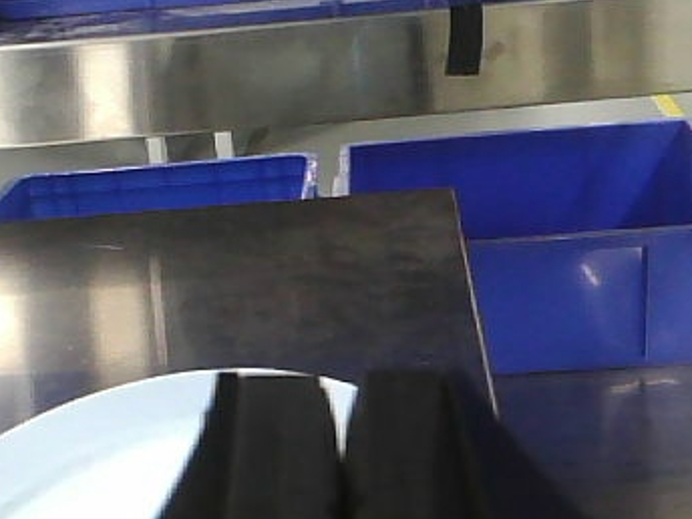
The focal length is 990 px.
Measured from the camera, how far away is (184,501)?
0.096 meters

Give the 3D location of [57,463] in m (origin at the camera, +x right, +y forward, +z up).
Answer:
(-0.101, 0.357, -0.071)

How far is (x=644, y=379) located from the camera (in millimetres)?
1192

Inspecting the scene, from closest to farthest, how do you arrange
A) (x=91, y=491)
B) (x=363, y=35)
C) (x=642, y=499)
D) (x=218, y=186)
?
(x=91, y=491)
(x=363, y=35)
(x=642, y=499)
(x=218, y=186)

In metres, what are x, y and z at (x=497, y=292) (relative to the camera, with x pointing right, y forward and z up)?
(0.175, 1.158, -0.037)

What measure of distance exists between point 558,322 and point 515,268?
0.300ft

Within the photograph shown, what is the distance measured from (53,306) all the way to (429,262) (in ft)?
0.610

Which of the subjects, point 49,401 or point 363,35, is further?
point 363,35

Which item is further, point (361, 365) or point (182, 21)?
point (182, 21)

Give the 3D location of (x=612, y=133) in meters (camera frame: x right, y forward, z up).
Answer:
(0.353, 1.313, 0.167)

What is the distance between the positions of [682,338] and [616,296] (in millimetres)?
99

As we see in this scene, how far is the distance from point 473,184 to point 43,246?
85.7cm

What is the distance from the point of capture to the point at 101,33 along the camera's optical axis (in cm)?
57.0

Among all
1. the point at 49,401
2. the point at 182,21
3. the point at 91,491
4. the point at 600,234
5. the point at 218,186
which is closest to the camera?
the point at 91,491

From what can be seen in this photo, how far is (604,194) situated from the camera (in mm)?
1343

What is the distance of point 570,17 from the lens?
20.57 inches

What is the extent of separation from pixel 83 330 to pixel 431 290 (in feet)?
0.534

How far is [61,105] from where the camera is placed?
553mm

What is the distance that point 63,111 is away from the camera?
1.819 feet

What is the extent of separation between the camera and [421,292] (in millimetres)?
465

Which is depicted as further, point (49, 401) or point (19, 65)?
point (19, 65)

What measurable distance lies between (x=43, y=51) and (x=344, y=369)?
26.8 cm

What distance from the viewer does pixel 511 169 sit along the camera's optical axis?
1.336 meters
